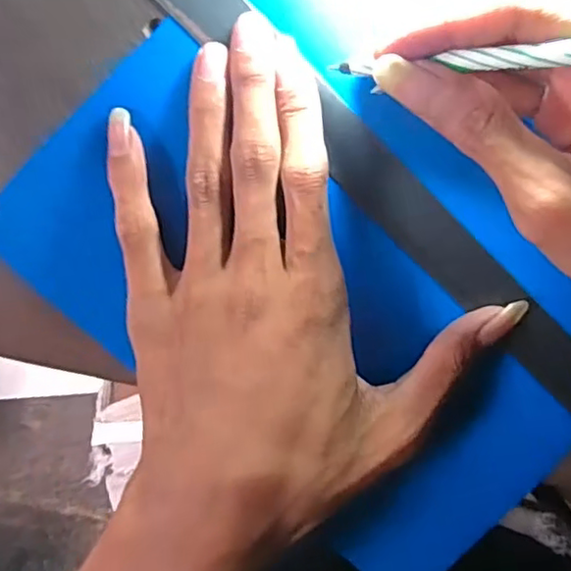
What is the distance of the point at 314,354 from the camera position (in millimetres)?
217

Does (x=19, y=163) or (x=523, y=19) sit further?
(x=19, y=163)

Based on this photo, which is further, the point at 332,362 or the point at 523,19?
the point at 332,362

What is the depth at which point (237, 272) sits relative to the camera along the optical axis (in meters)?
0.223

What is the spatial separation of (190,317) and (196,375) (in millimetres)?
21

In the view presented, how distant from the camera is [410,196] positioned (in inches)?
9.34

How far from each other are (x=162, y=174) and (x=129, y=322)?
5.7 cm

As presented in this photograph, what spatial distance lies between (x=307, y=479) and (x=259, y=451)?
0.064ft

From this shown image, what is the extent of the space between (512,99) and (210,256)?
12.4 cm

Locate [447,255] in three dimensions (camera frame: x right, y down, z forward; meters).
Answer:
(0.066, -0.012, 0.241)

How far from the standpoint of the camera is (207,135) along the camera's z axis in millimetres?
226

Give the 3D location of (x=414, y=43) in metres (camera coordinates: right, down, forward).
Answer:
(0.040, -0.074, 0.183)

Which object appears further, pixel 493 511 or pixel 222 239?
pixel 493 511

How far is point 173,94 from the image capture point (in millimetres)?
236

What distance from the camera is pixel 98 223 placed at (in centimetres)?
23.9

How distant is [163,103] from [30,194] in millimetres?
61

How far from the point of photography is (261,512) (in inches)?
8.31

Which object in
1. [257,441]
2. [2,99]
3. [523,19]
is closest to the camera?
[523,19]

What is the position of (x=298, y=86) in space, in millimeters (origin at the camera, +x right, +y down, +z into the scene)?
(6, -73, 226)

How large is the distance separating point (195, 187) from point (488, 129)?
0.341 feet

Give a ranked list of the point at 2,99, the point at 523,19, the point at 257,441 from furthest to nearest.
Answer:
the point at 2,99, the point at 257,441, the point at 523,19

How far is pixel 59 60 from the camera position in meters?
0.237

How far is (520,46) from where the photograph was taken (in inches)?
6.67
